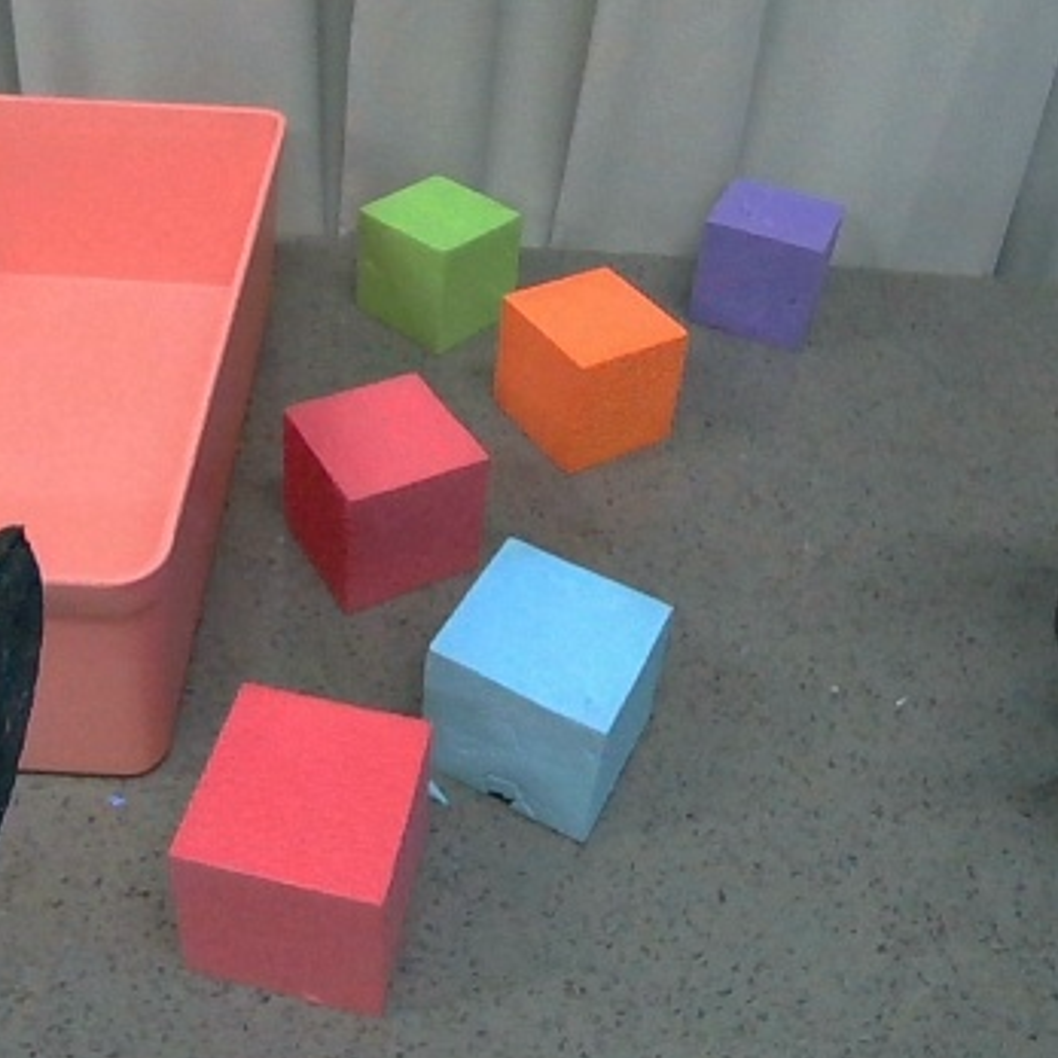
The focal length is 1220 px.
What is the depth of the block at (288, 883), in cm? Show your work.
Actual size ≈ 7.9 cm
Endpoints: (265, 985), (330, 703)
Apparent size = √((330 - 265)² + (985 - 703)²) = 289 px
Distance from the camera = focal length · actual size / apparent size = 1220 · 7.9 / 289 = 33.3 cm
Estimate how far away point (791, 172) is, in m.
0.703
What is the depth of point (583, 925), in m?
0.370
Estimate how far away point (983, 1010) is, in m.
0.354
